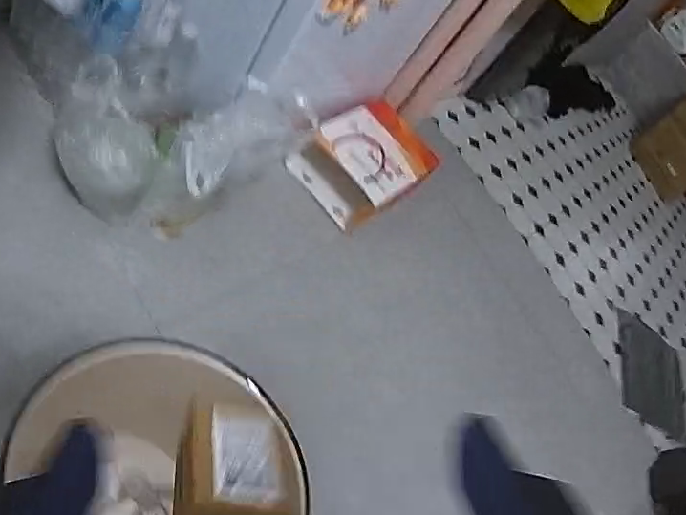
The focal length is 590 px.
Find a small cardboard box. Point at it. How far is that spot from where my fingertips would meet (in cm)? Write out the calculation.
Where the fingertips would meet: pixel (274, 427), depth: about 13.1 cm
Small cardboard box: pixel (363, 160), depth: about 115.3 cm
Forward = object depth - fingertip depth = 115.3 - 13.1 = 102.2 cm
Right of the fingertips: about 17.5 cm
Down from the fingertips: about -26.3 cm
Distance = sqrt(forward^2 + right^2 + down^2) = sqrt(102.2^2 + 17.5^2 + (-26.3)^2) = 107.0 cm
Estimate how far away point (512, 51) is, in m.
1.499
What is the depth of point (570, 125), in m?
1.904
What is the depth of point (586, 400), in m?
1.254
